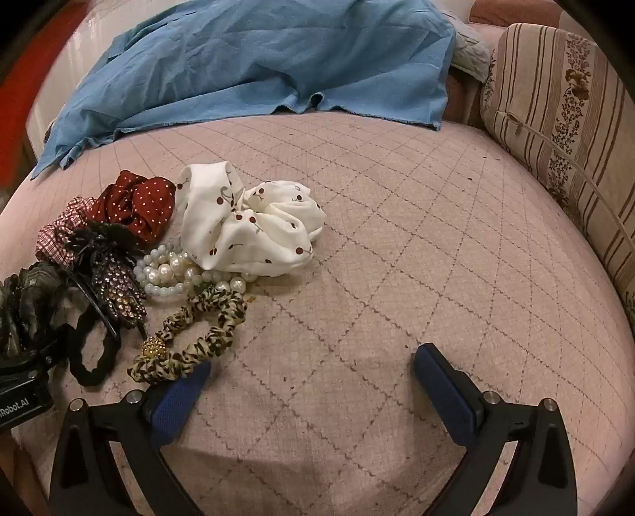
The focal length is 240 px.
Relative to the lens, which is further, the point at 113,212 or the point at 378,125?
the point at 378,125

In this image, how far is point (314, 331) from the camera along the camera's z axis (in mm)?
114

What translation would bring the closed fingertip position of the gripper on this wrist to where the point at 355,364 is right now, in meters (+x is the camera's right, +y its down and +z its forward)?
(0.018, 0.005, -0.025)

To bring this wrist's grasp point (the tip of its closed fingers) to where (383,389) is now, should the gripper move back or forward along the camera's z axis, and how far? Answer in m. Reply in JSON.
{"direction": "back", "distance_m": 0.033}

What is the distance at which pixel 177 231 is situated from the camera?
155 mm

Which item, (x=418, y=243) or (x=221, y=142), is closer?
(x=418, y=243)

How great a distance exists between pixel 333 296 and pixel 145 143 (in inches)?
14.90

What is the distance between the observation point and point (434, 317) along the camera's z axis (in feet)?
0.389

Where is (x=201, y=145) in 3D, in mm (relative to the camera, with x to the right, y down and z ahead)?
(-137, -155, 244)

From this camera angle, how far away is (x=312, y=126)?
0.277m

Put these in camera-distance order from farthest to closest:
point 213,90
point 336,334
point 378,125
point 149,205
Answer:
point 213,90, point 378,125, point 149,205, point 336,334

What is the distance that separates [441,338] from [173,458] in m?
0.143

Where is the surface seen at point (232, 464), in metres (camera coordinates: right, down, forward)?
(-0.034, 0.079, 0.074)

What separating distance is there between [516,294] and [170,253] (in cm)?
23.4

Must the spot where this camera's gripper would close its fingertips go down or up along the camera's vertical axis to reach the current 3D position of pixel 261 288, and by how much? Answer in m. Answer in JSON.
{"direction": "up", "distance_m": 0.028}

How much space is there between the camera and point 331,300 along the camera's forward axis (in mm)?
125

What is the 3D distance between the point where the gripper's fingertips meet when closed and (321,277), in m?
0.035

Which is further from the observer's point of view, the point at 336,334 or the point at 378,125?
the point at 378,125

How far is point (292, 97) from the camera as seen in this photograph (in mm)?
329

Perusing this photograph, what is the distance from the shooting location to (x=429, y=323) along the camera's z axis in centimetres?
11.6

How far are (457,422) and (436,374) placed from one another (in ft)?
0.075

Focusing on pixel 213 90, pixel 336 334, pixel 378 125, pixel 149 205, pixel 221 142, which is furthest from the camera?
pixel 213 90

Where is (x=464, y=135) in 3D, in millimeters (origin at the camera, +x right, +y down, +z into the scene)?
(279, -256, 332)

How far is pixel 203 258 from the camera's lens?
0.107 meters

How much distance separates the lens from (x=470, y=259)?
0.144 m

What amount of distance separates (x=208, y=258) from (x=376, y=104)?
40.0 centimetres

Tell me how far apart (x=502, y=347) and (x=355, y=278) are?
99mm
